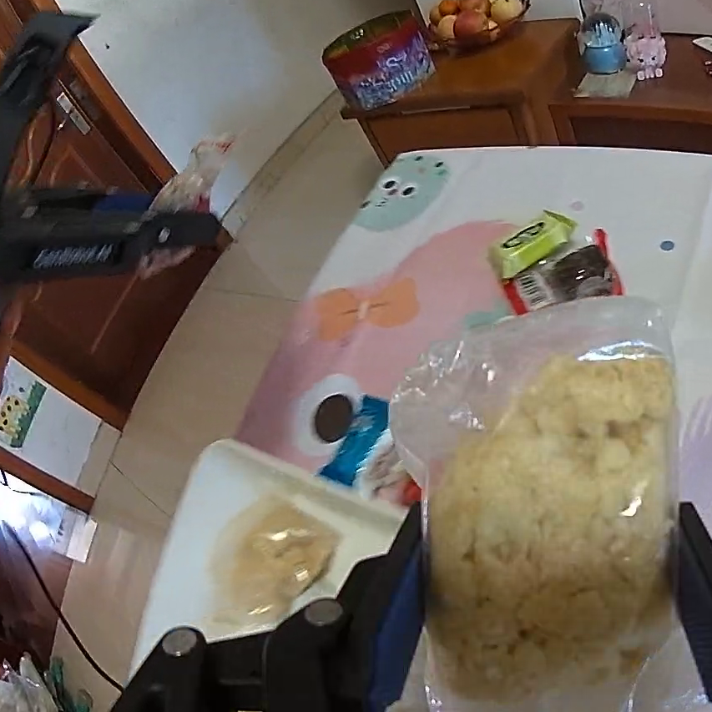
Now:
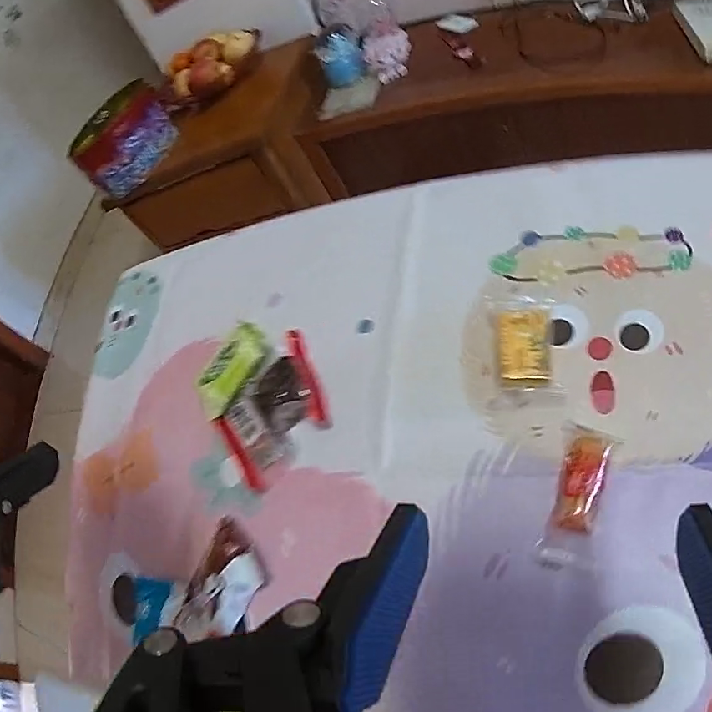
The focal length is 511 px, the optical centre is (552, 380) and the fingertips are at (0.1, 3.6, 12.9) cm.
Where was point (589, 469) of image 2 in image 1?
out of view
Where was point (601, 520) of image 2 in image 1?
out of view
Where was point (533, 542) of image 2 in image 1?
out of view
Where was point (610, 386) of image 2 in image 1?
out of view
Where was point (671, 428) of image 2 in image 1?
out of view
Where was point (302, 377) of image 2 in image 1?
[607, 266]
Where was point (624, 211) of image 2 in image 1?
out of view
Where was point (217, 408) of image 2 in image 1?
[511, 271]
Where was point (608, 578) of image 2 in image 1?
out of view
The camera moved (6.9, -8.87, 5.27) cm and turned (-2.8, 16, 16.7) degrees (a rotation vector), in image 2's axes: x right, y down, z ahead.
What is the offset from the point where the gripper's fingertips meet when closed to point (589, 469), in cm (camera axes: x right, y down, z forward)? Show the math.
Match in image 1: out of view, so can't triangulate
Depth ≈ 24.2 cm
Right of the camera = (x - centre x) · depth / focal length = (589 - 552) · 24.2 / 511 = 1.8 cm
Down from the camera = (y - centre y) · depth / focal length = (469 - 380) · 24.2 / 511 = 4.2 cm
From the fingertips = (right, down, depth) - fingertips = (1.8, 4.2, 24.2) - (0.1, 3.6, 12.9) = (1.7, 0.6, 11.3) cm
Would the fingertips close on that exact spot? no
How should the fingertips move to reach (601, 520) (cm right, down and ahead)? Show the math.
Match in image 1: out of view, so can't triangulate
Depth ≈ 25.0 cm
Right of the camera ≈ 2.5 cm
Down from the camera ≈ 7.0 cm
From the fingertips = (right, down, depth) - fingertips = (2.5, 7.0, 25.0) - (0.1, 3.6, 12.9) = (2.4, 3.4, 12.1) cm
Would the fingertips close on that exact spot? no
